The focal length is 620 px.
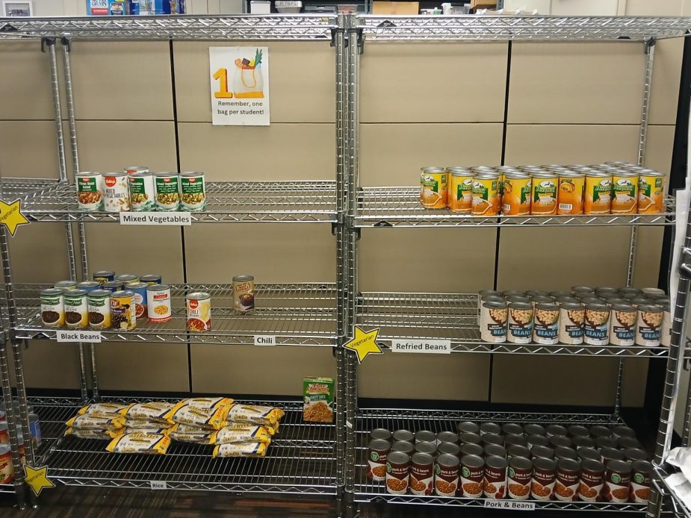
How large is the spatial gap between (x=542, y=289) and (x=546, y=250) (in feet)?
0.57

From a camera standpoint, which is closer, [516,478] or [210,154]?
[516,478]

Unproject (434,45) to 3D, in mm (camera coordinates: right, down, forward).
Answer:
(355, -854, 2465)

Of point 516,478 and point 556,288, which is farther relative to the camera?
point 556,288

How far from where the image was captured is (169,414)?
2533 mm

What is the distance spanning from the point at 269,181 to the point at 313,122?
0.32m

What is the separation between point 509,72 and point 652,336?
1.14 metres

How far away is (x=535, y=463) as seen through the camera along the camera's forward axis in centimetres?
217

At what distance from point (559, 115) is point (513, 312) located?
0.95 meters

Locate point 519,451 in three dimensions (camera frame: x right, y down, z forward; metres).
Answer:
(0.62, 0.69, 2.24)

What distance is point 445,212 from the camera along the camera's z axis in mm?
2043

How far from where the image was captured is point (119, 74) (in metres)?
2.54

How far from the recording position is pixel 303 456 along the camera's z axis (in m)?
2.50

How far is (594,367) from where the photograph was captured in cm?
274

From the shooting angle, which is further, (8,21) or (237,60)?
(237,60)

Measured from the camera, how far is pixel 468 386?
109 inches

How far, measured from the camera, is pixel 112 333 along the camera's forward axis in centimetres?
213

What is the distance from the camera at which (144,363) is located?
2.84 metres

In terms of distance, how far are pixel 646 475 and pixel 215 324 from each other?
1636 mm

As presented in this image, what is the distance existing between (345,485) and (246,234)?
1.11 meters

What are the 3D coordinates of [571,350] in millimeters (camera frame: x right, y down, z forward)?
(743, 301, 2070)
